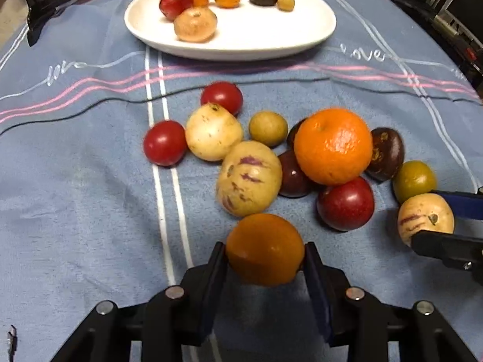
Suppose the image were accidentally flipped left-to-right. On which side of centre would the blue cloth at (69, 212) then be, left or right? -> right
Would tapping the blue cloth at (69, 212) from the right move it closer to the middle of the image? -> no
